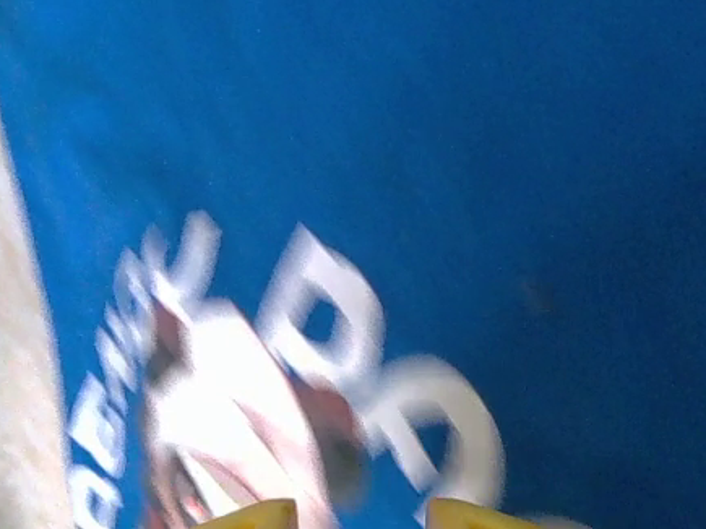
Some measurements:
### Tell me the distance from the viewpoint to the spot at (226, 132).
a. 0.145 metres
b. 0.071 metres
a. 0.145 metres

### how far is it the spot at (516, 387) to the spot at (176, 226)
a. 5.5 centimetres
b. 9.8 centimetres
b. 9.8 centimetres

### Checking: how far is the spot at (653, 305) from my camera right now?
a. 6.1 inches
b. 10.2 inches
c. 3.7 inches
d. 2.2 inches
c. 3.7 inches

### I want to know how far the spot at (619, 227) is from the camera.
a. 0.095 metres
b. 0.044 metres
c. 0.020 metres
a. 0.095 metres

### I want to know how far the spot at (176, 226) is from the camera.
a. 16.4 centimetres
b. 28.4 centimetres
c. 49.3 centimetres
a. 16.4 centimetres

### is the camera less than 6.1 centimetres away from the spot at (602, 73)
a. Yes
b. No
b. No

